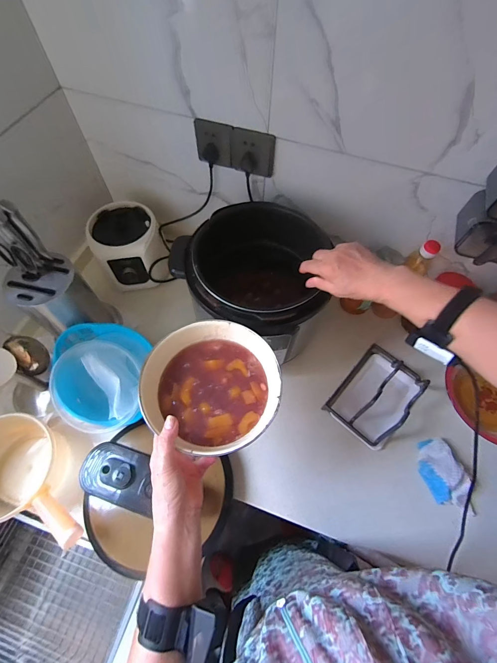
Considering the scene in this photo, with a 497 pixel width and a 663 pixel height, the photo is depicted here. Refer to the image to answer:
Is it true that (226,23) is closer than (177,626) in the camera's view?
No

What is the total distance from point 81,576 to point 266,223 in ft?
2.984

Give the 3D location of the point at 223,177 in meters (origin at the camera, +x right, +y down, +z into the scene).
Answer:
(-0.060, -0.366, 0.717)

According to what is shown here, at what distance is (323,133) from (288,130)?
66mm

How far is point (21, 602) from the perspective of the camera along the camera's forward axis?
68.9 cm

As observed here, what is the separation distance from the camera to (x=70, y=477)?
62.3 cm

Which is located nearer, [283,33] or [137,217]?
[283,33]

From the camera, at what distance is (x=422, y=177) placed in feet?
1.830

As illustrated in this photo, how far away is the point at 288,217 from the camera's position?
1.996ft

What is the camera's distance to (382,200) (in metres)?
0.667

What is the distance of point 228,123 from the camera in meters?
0.594

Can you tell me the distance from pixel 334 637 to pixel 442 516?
50.6cm

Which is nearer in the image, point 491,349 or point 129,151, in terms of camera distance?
point 491,349

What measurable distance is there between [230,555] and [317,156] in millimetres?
1401

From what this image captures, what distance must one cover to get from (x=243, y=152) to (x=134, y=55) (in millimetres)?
252

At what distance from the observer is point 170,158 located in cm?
71.3

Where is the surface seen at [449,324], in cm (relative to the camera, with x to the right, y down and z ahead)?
(23.8, -0.8, 35.6)

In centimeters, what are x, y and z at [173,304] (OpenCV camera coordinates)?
(-20.8, -7.5, 83.0)

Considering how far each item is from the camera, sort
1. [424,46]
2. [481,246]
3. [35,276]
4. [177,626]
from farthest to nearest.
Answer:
[35,276]
[481,246]
[424,46]
[177,626]

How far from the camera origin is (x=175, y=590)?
32.8 cm

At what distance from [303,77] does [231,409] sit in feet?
1.803

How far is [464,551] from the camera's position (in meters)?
0.602

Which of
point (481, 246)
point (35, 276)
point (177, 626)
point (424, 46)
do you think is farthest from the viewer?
point (35, 276)
